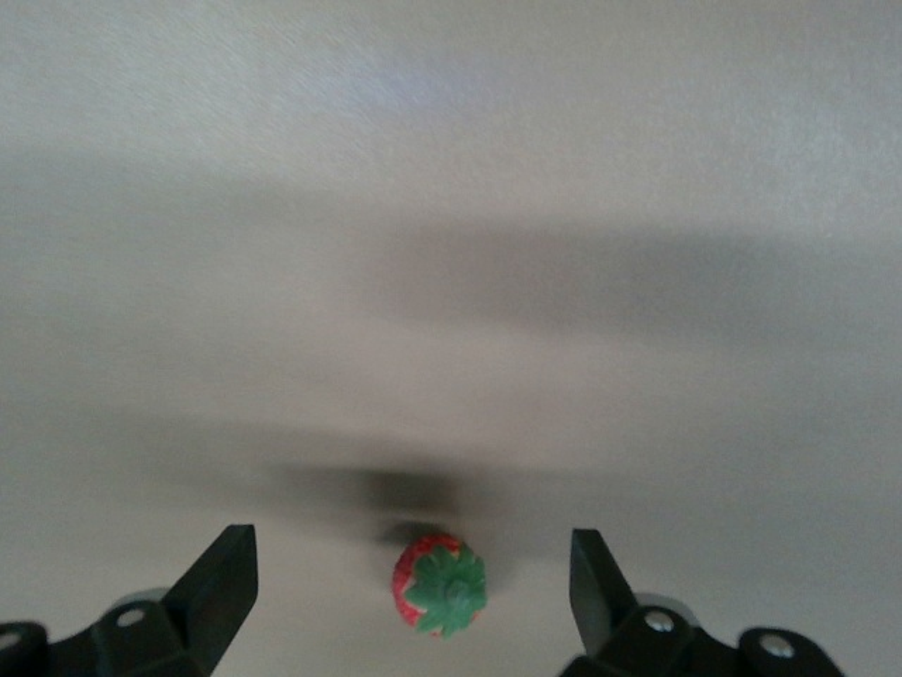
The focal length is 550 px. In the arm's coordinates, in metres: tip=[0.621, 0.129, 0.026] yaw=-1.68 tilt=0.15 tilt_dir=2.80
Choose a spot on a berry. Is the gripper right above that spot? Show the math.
Berry: pixel (439, 583)
Spot straight below the gripper: (426, 485)
Gap right in the picture ≈ 0.006 m
Gap up in the picture ≈ -0.019 m
Picture right, in the arm's axes = (cos(yaw), sin(yaw)) = (cos(-1.68), sin(-1.68)) = (-0.109, -0.994)
Picture up, in the arm's axes = (-sin(yaw), cos(yaw)) = (0.994, -0.109)
Move = gap right · picture right + gap up · picture up = 0.006 · (-0.109, -0.994) + (-0.019) · (0.994, -0.109) = (-0.020, -0.004) m
Goal = tip + move = (0.621, 0.129) + (-0.020, -0.004) = (0.601, 0.125) m
Distance to move = √((-0.020)² + (-0.004)²) = 0.02040 m
Lined up (within 0.02 m)? 0.02040 ≥ 0.02, so no
